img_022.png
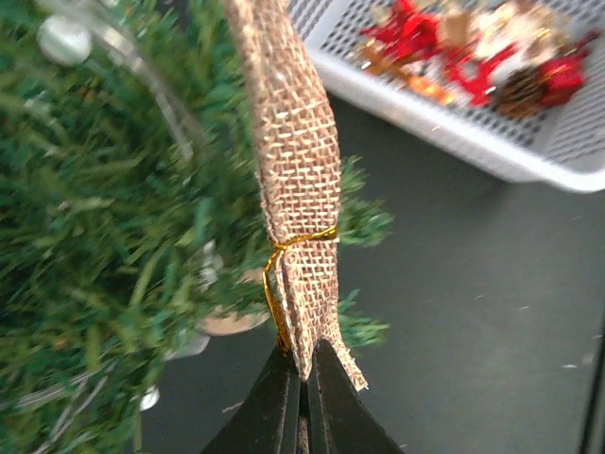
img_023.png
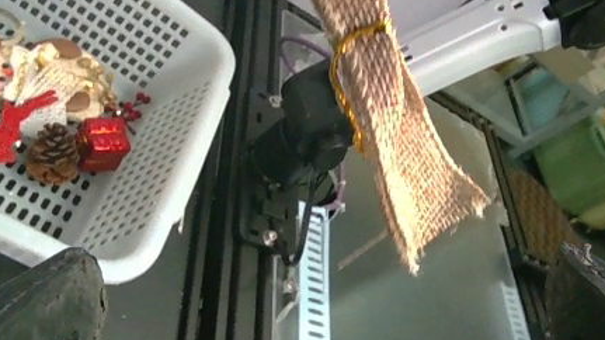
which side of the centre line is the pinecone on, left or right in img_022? Right
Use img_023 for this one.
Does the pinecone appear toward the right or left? Left
